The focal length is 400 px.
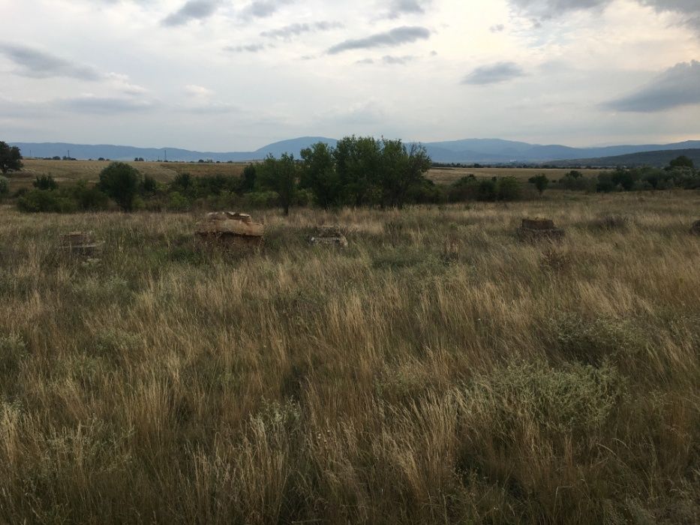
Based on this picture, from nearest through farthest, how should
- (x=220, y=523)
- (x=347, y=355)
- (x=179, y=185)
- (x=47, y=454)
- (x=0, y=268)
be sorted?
(x=220, y=523) → (x=47, y=454) → (x=347, y=355) → (x=0, y=268) → (x=179, y=185)

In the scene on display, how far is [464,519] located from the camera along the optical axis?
182cm

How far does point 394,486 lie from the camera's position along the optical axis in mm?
2020

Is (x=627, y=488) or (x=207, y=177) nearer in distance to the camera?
(x=627, y=488)

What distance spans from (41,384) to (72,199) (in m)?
38.0

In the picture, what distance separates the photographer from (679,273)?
571 centimetres

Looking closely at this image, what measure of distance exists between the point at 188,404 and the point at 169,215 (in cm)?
1893

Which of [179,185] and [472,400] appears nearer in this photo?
[472,400]

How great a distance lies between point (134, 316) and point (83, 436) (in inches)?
102

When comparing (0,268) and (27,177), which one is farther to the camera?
(27,177)

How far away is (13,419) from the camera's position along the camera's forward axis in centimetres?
245

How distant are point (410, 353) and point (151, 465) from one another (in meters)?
2.14

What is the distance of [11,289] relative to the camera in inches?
242

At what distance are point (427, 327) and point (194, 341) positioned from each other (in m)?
2.37

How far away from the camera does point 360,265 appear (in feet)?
24.3

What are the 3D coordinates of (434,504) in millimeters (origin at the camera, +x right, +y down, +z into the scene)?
(402, 1147, 1915)

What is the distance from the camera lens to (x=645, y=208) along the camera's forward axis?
78.4 feet

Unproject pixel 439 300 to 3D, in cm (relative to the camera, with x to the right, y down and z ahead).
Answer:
(110, 47, 498)

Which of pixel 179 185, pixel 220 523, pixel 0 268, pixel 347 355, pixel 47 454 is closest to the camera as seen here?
pixel 220 523

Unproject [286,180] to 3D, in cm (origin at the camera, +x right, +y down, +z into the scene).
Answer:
(-416, -536, 2636)

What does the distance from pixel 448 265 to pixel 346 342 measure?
396 cm

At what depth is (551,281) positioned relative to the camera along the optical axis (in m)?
5.79

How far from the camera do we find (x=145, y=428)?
2.56 metres
